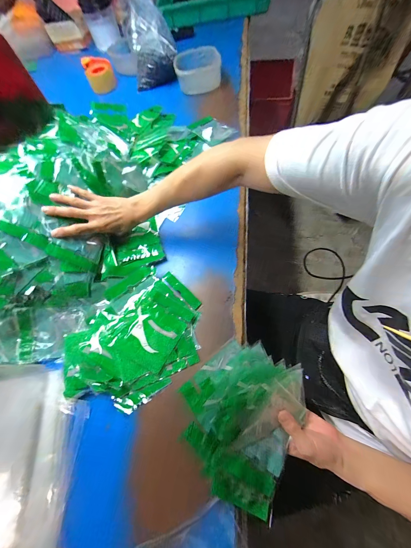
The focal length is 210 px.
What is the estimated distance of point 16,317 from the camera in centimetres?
39.5

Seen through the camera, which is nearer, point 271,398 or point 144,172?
point 271,398

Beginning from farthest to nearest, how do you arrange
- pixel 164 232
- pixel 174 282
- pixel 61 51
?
pixel 61 51 > pixel 164 232 > pixel 174 282

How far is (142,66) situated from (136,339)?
104.0 centimetres

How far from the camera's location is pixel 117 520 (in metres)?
0.339

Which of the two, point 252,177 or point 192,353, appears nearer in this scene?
point 252,177

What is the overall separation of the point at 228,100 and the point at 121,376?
1.066m

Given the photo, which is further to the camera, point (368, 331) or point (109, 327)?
point (109, 327)

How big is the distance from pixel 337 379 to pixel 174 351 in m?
0.333

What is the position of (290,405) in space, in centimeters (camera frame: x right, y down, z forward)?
(13.6, 21.1, 33.1)

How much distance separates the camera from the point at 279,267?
1.185m

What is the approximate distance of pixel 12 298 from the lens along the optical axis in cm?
38.1

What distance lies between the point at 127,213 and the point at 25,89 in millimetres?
413

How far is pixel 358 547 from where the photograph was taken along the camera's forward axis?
2.471 feet

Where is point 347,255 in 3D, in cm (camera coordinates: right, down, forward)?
(81.9, -10.7, 118.7)

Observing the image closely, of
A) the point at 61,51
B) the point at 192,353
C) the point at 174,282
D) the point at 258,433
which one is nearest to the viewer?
the point at 258,433

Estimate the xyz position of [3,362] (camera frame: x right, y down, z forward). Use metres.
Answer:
(-0.401, 0.175, 0.409)

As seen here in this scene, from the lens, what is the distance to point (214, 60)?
0.734m

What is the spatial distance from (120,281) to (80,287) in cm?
7.9

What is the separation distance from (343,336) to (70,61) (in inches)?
67.62

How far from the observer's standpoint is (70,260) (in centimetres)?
41.9

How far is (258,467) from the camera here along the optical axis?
30.2 centimetres

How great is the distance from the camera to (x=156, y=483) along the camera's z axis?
41.3 centimetres
